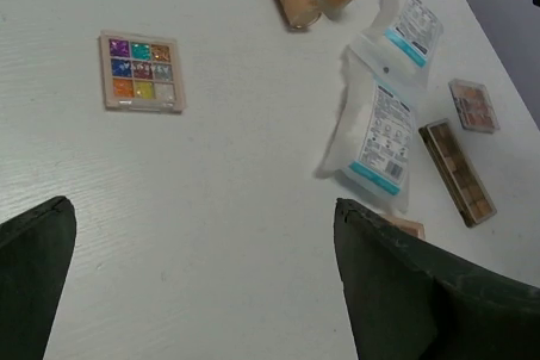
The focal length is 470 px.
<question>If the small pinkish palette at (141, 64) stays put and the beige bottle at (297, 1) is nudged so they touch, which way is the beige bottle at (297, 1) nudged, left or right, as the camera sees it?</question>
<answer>left</answer>
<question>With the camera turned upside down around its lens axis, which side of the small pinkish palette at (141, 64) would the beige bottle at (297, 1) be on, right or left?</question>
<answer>left</answer>
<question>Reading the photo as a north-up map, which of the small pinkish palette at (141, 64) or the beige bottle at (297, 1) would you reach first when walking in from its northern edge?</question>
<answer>the beige bottle</answer>
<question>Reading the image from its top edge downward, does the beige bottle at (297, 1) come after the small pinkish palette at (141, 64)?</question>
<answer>no</answer>
